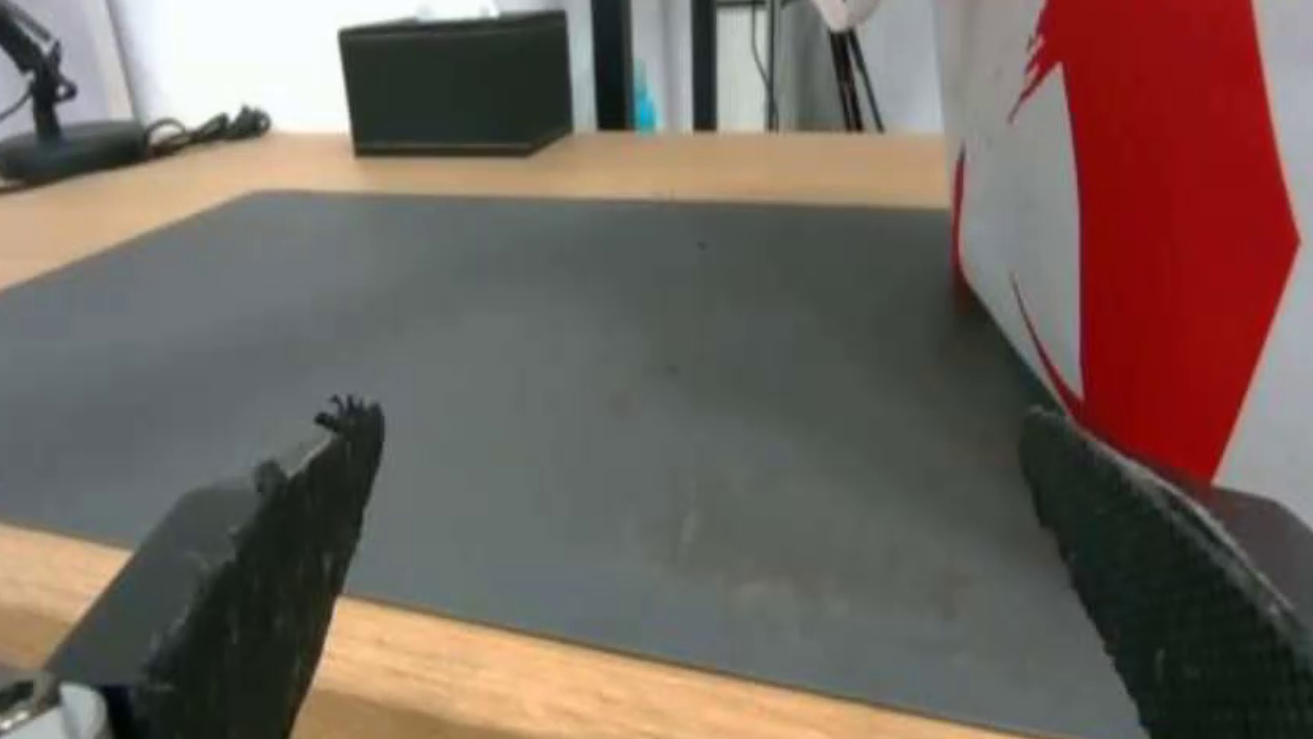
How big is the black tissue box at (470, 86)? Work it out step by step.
Physical size: about 22.8 cm
Opposite edges: (347, 95), (570, 80)
Size in pixels = sqrt((570 - 347)^2 + (95 - 80)^2) = 224 px
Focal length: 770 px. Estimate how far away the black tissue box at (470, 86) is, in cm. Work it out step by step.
Distance from the camera = focal length * physical size / size in pixels = 770 * 22.8 / 224 = 78.4 cm
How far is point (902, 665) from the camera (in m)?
0.212
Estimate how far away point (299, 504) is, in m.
0.098
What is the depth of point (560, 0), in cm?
100.8
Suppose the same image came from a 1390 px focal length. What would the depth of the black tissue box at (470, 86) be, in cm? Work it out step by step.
Distance from the camera = focal length * physical size / size in pixels = 1390 * 22.8 / 224 = 141.5 cm
